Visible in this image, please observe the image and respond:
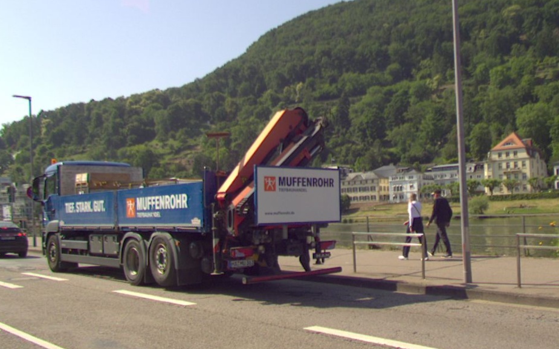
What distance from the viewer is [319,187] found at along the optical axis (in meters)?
11.0

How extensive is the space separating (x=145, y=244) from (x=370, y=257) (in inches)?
267

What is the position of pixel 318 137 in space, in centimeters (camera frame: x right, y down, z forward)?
(73, -67, 1125)

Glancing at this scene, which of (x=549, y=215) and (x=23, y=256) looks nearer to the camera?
(x=549, y=215)

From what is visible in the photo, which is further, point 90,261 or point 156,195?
point 90,261

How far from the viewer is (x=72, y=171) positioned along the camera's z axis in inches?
675

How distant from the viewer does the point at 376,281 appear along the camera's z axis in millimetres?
11857

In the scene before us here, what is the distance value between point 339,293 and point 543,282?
148 inches

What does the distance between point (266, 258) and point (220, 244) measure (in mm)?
847

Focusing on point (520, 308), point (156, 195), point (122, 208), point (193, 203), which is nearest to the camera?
point (520, 308)

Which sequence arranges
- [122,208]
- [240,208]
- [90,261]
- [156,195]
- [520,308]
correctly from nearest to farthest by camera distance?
[520,308]
[240,208]
[156,195]
[122,208]
[90,261]

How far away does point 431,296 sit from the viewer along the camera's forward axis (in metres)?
10.6

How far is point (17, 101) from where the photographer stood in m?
30.5

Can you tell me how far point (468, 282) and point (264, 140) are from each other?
178 inches

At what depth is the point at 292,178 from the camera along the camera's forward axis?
10.6m

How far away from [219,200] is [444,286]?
4358mm

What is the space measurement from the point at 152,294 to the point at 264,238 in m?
3.00

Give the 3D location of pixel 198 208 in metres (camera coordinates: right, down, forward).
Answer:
(-1.46, 0.60, 11.07)

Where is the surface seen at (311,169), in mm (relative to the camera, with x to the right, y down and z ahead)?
(590, -75, 10869)

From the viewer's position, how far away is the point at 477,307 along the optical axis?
9206mm

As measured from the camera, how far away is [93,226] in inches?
583

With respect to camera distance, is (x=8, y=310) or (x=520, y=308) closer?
(x=520, y=308)

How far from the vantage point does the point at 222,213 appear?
10825 mm
